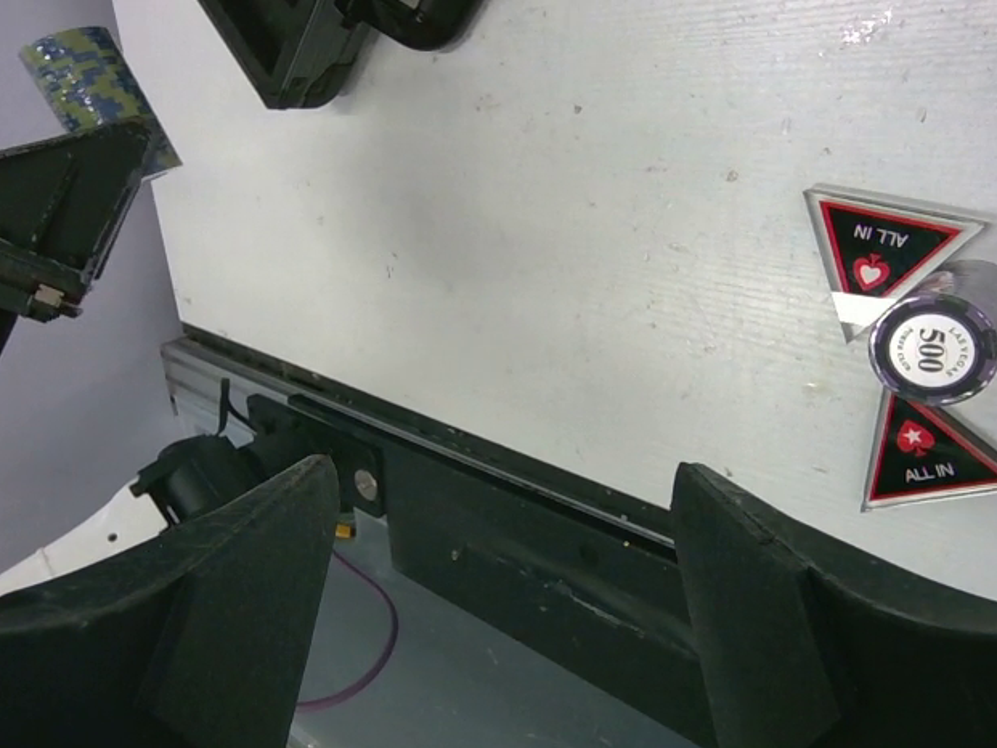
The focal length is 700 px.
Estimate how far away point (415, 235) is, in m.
0.482
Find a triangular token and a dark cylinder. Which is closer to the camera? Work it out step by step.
Triangular token: pixel (935, 464), depth ≈ 30.4 cm
Dark cylinder: pixel (944, 336), depth ≈ 23.2 cm
Comparison: 23.2 < 30.4
Answer: dark cylinder
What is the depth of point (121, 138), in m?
0.307
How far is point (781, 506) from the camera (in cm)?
36.7
